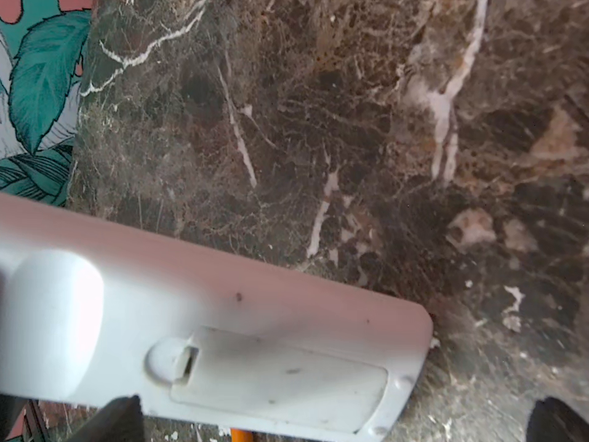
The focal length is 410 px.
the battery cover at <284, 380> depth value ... 12.5 cm
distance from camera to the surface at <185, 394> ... 12.3 cm
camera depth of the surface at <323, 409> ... 13.2 cm
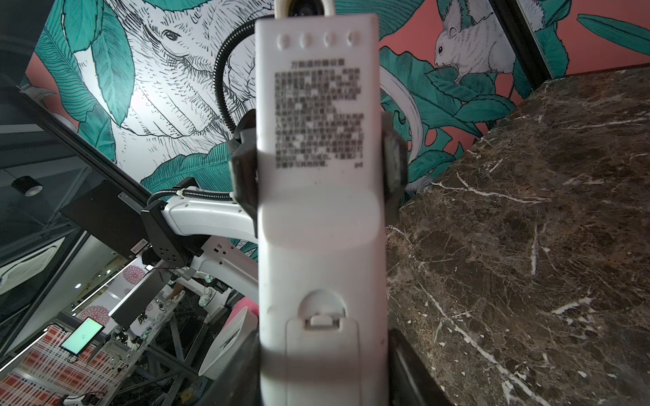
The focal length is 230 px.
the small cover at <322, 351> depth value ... 8.3 cm
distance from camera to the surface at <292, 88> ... 8.5 cm
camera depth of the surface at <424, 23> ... 57.2 cm
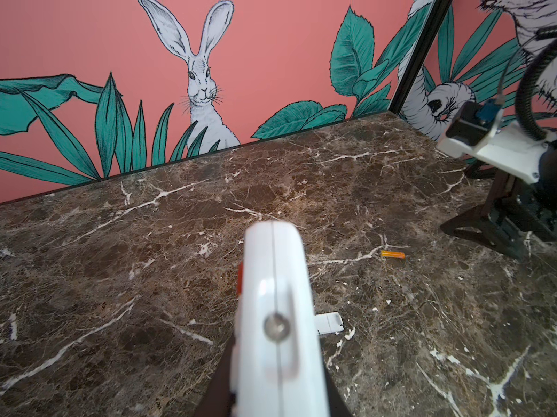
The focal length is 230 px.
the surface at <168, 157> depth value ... 56.8 cm
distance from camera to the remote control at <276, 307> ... 6.7 cm
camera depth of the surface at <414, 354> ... 34.3 cm
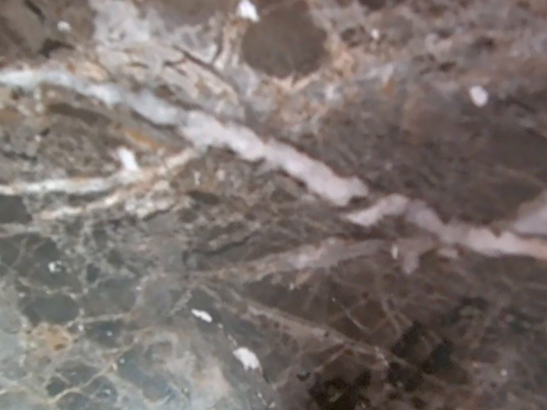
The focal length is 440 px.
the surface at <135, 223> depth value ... 9.7 cm
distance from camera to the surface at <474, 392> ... 8.3 cm
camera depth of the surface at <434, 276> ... 8.5 cm
